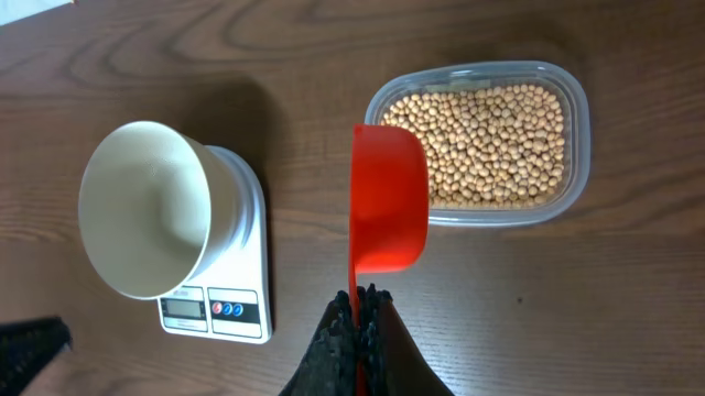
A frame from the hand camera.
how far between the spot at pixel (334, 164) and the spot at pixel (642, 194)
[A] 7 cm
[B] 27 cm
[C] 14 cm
[B] 27 cm
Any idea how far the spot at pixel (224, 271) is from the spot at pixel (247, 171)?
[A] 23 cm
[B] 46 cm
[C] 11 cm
[C] 11 cm
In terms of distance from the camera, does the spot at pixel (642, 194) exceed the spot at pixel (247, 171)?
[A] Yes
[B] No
[B] No
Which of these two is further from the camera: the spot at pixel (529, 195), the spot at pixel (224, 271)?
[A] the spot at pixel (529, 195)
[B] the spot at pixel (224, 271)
[B] the spot at pixel (224, 271)
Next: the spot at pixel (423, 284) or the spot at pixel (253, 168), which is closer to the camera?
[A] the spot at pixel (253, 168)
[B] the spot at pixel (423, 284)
[B] the spot at pixel (423, 284)
